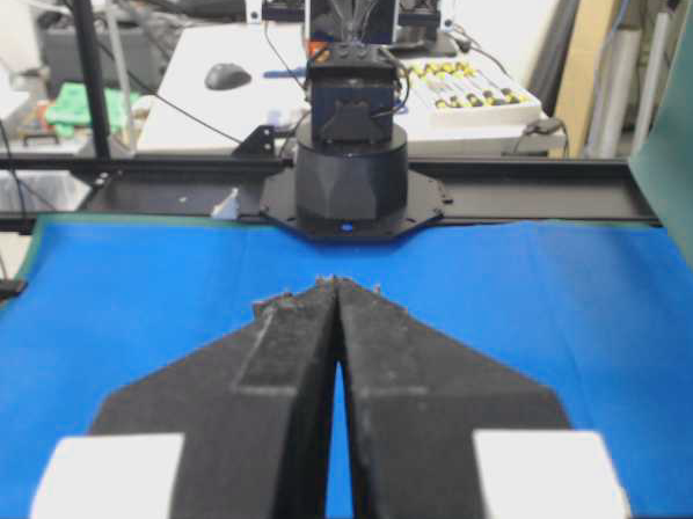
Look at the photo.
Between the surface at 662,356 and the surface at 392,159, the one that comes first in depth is the surface at 662,356.
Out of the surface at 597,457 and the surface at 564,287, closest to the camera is the surface at 597,457.
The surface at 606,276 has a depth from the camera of 73.9 cm.
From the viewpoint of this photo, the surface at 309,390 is 10.8 cm away.
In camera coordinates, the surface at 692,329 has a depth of 66.3 cm.
